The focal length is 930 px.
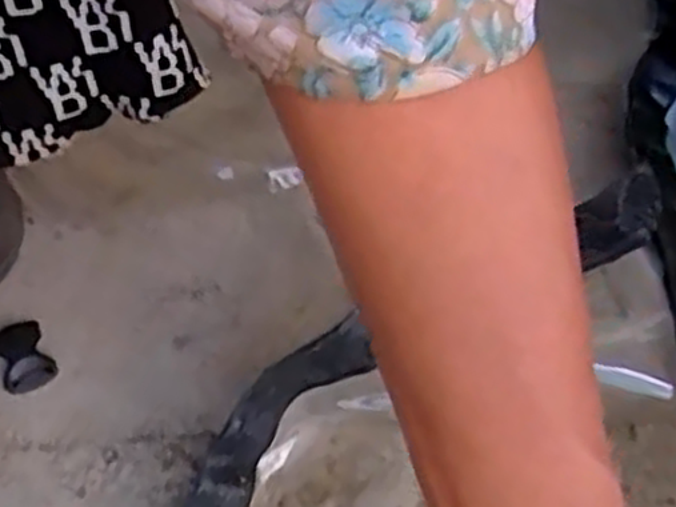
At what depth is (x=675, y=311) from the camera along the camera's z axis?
0.430 m

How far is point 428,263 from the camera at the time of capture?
0.733 ft

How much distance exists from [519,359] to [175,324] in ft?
1.006

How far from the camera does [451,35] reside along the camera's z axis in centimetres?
21.4

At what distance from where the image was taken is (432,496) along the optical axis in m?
0.246

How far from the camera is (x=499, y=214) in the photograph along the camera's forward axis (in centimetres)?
22.1

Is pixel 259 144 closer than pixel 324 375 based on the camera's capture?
No

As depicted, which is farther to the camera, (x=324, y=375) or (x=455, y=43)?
(x=324, y=375)

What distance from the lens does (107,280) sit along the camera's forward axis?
0.514m

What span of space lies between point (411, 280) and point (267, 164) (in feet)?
1.115

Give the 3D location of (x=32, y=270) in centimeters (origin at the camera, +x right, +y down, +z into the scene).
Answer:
(-16.7, 0.9, 51.3)

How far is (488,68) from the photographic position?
0.220 meters

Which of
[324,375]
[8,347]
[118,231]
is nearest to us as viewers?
[324,375]

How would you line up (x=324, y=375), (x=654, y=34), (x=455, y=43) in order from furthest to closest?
1. (x=654, y=34)
2. (x=324, y=375)
3. (x=455, y=43)

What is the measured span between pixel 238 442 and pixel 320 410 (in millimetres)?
54

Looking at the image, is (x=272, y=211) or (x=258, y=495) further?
(x=272, y=211)

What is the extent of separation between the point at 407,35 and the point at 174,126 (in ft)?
1.246

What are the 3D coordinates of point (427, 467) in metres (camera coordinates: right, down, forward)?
(0.024, 0.057, 0.244)

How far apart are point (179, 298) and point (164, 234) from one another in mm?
44

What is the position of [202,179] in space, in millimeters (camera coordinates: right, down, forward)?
(-81, -44, 554)

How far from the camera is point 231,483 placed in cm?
43.0

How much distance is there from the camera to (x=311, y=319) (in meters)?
0.505

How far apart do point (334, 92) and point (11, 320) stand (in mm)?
329
